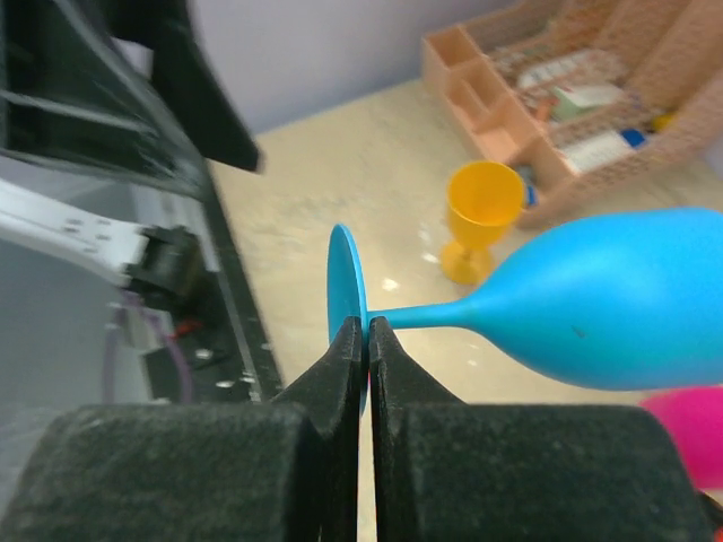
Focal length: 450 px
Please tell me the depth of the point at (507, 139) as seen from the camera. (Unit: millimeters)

677 millimeters

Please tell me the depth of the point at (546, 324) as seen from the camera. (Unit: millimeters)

169 millimeters

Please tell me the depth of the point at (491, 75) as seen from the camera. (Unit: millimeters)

655 millimeters

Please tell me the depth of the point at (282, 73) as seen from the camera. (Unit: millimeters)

701 millimeters

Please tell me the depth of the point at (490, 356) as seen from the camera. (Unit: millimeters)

569 millimeters

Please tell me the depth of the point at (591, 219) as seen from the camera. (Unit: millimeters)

191 millimeters

